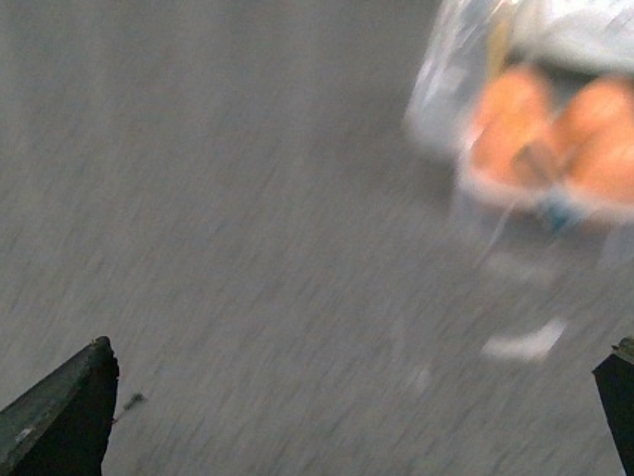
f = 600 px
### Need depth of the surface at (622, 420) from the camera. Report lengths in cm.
Approximately 9.6 cm

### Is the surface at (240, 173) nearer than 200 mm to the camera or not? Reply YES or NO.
NO

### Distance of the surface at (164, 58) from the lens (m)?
Approximately 0.484 m

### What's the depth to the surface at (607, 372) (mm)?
Approximately 101 mm

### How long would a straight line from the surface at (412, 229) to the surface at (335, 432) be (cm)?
Approximately 13.1 cm

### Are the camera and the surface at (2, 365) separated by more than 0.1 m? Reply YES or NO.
YES

